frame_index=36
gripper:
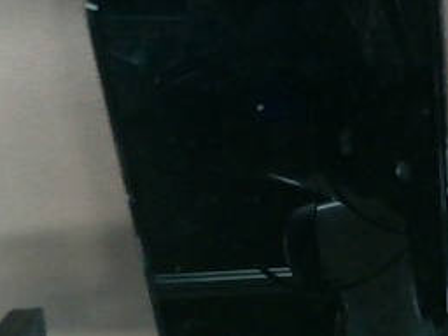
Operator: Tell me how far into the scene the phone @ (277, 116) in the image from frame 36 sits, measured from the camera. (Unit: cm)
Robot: roughly 14.1 centimeters
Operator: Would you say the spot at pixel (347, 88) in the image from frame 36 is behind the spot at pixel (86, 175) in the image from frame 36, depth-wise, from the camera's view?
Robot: no
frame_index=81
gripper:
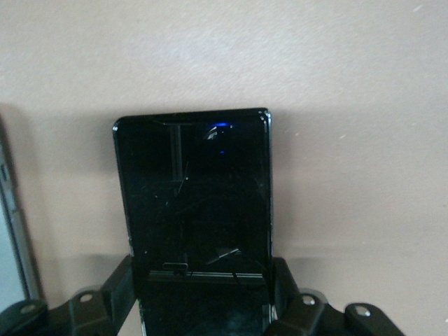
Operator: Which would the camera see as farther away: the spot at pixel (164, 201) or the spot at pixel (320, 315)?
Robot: the spot at pixel (164, 201)
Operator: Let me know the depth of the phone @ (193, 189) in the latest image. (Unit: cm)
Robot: roughly 12.2 centimeters
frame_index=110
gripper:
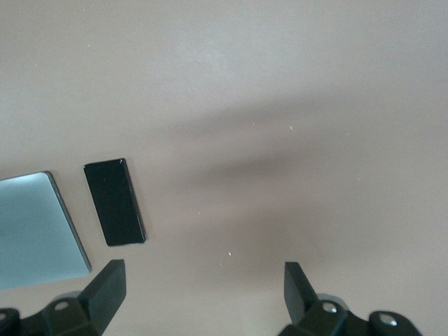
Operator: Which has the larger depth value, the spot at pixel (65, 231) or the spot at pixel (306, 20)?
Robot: the spot at pixel (65, 231)
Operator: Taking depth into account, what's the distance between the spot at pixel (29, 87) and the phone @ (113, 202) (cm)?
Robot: roughly 22.3 centimeters
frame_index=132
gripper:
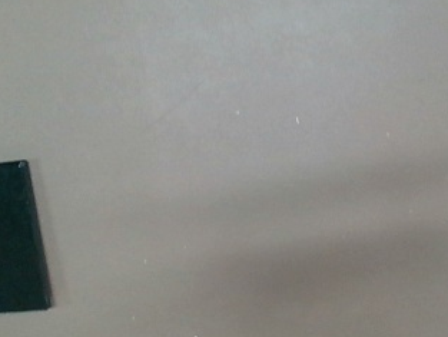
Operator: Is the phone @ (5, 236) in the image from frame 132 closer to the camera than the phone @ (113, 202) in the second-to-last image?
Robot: no
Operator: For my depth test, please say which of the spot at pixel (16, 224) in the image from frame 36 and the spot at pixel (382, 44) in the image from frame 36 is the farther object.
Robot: the spot at pixel (16, 224) in the image from frame 36
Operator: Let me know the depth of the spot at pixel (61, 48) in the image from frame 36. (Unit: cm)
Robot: roughly 15.0 centimeters
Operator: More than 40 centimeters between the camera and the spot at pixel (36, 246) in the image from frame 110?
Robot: yes
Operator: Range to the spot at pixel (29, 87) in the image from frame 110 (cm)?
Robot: roughly 42.2 centimeters
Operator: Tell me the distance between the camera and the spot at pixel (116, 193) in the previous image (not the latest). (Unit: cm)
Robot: roughly 46.8 centimeters
